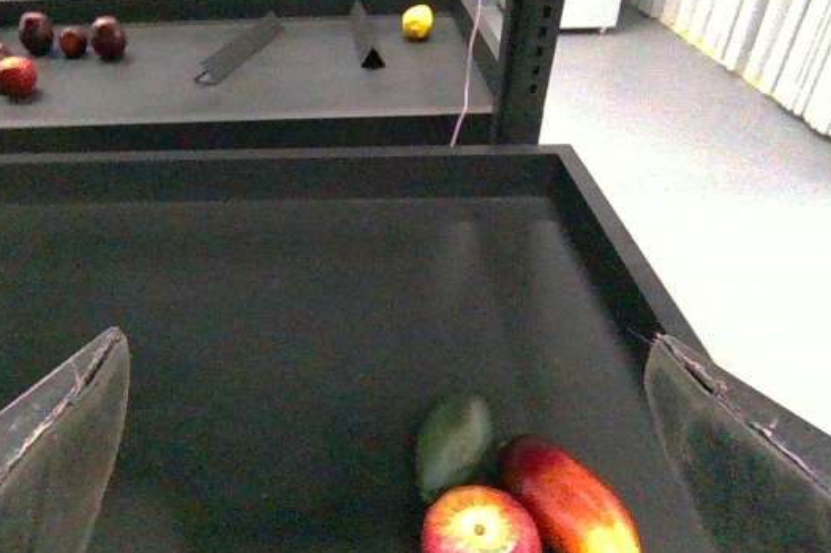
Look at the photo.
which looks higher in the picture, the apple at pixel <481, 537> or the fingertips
the fingertips
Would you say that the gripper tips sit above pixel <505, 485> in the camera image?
yes
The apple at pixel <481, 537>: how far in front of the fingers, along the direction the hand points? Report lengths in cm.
17.5 cm
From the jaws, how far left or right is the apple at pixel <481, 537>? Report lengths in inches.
3.5 in right
